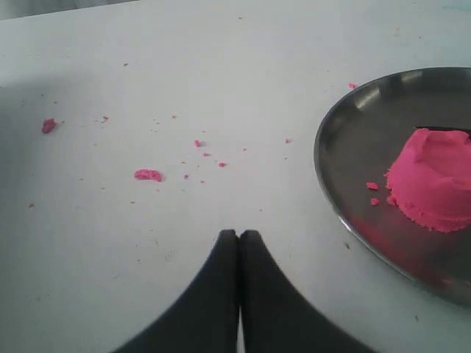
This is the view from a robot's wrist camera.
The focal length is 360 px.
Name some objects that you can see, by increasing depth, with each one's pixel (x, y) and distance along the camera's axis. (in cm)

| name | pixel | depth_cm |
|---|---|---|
| pink play dough | [430, 181] | 24.8 |
| small pink crumb | [372, 185] | 29.4 |
| small pink crumb | [143, 174] | 33.3 |
| dark gray plate | [361, 136] | 33.6 |
| small pink crumb | [48, 125] | 40.6 |

